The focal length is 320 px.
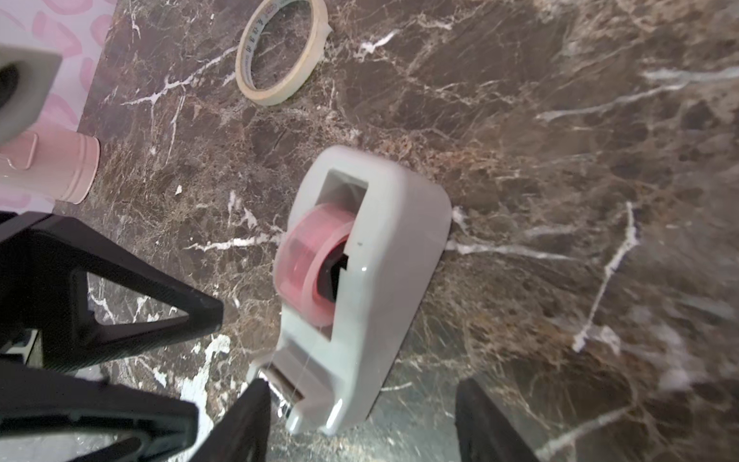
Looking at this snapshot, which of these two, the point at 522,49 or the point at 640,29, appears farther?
the point at 522,49

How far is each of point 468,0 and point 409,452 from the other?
0.213 meters

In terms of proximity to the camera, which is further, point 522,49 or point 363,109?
point 363,109

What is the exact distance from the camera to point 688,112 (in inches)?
4.63

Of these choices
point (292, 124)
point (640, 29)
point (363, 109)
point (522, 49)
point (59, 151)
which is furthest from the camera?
point (59, 151)

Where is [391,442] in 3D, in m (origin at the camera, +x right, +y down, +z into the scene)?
(0.010, 0.092, 0.157)

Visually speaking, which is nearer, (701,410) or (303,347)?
(701,410)

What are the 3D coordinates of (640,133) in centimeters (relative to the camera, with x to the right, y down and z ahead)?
(10.3, -3.5, 12.4)

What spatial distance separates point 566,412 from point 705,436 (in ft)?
0.119

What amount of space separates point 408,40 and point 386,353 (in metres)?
0.162

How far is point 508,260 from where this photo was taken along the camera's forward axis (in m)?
0.142

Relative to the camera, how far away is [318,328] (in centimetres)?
14.7

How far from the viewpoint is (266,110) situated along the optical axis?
24.5 centimetres

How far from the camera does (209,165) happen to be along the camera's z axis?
0.903ft

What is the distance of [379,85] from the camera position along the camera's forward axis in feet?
0.629

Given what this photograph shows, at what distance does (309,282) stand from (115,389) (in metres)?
0.064

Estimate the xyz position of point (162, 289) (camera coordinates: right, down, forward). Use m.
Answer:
(-0.091, 0.024, 0.139)

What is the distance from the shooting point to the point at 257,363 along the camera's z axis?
0.150 metres

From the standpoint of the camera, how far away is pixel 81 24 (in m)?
0.524

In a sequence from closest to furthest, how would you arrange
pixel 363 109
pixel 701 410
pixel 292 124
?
pixel 701 410, pixel 363 109, pixel 292 124

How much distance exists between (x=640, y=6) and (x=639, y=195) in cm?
7.3

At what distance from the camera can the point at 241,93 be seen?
268 millimetres

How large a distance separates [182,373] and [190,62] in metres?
0.283
